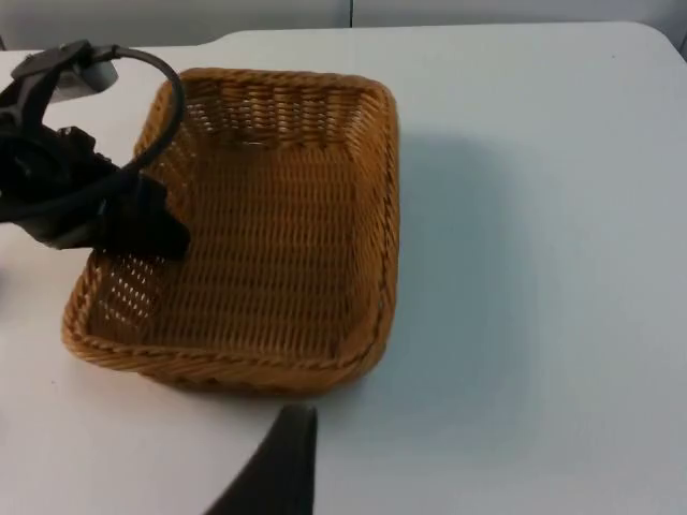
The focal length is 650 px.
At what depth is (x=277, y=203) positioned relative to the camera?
54.1 centimetres

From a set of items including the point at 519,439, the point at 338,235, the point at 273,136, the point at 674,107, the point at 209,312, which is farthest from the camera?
the point at 674,107

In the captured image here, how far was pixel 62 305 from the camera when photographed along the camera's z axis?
48.2 centimetres

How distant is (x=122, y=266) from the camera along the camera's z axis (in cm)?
43.5

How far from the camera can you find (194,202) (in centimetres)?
54.0

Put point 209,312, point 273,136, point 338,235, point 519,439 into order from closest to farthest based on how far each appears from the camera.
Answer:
point 519,439
point 209,312
point 338,235
point 273,136

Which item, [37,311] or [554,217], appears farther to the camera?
[554,217]

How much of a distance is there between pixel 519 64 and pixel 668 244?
270 millimetres

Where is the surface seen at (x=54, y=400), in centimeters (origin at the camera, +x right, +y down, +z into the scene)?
(-18.8, 8.1, 43.1)

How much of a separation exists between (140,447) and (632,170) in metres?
0.467

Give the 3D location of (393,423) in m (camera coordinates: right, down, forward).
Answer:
(0.033, 0.095, 0.421)

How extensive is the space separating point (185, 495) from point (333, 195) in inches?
10.43

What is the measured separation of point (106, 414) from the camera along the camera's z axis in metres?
0.424

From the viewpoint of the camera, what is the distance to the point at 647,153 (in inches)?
23.62

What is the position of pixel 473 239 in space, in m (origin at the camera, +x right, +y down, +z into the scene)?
(0.106, -0.030, 0.529)

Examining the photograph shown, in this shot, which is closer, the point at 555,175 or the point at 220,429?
the point at 220,429

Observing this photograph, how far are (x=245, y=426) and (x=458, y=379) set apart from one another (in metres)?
0.145

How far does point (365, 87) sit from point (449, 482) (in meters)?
0.311

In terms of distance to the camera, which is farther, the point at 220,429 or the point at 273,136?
the point at 273,136

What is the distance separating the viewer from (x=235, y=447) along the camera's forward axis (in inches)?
16.13

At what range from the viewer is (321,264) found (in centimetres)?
49.6

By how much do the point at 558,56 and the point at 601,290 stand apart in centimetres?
32.7

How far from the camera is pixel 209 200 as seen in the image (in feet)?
1.782
